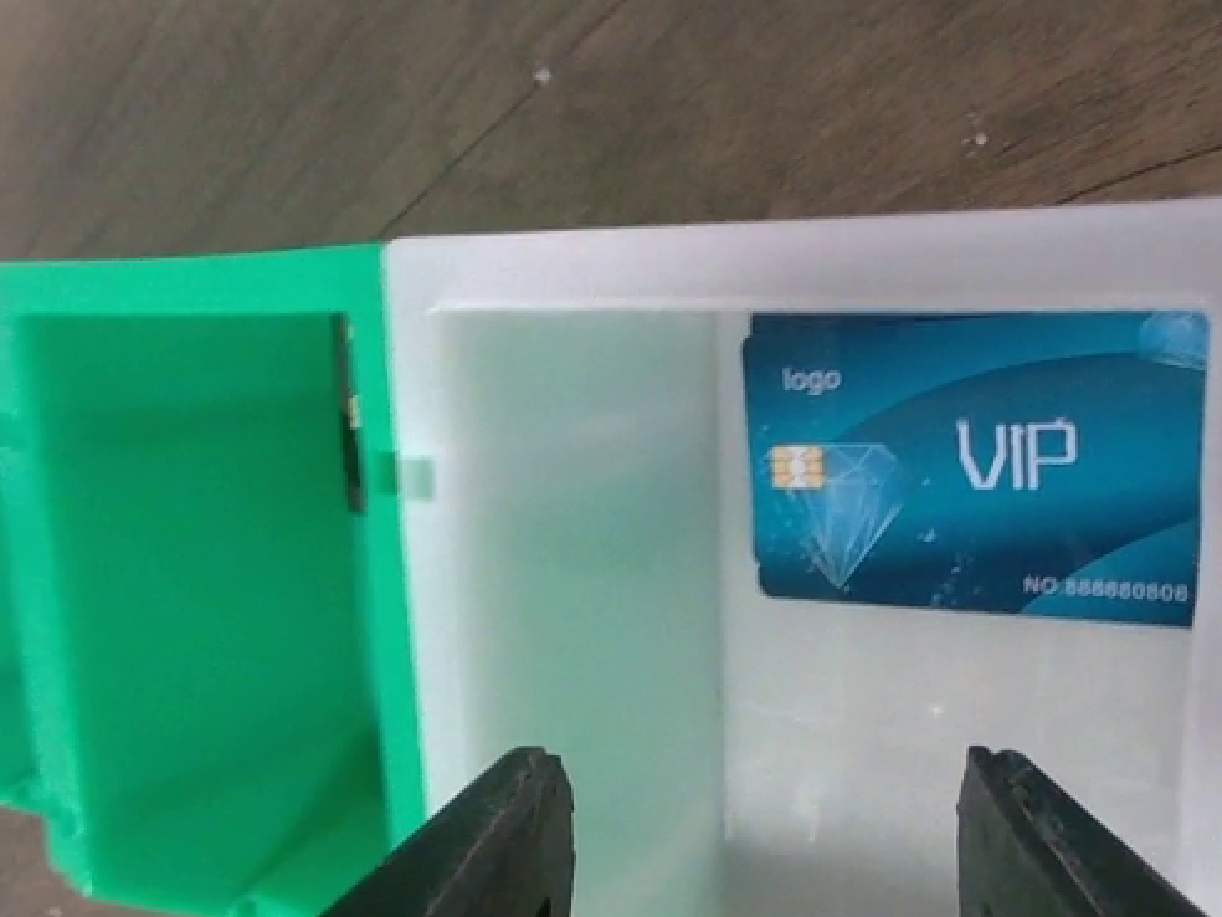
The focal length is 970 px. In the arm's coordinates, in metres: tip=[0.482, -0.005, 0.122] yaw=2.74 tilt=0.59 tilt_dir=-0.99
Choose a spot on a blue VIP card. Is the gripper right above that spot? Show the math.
Blue VIP card: pixel (974, 460)
Going straight down, the gripper lands at: (1020, 588)
Gap right in the picture ≈ -0.008 m
Gap up in the picture ≈ 0.024 m
Picture right, in the arm's axes = (cos(yaw), sin(yaw)) = (cos(2.74), sin(2.74)) = (-0.920, 0.391)
Picture up, in the arm's axes = (-sin(yaw), cos(yaw)) = (-0.391, -0.920)
Move = gap right · picture right + gap up · picture up = -0.008 · (-0.920, 0.391) + 0.024 · (-0.391, -0.920) = (-0.002, -0.025) m
New position = tip + move = (0.482, -0.005) + (-0.002, -0.025) = (0.480, -0.030) m
Length of the move = √((-0.002)² + (-0.025)²) = 0.025 m
Lined up (within 0.02 m)? 0.025 ≥ 0.02, so no
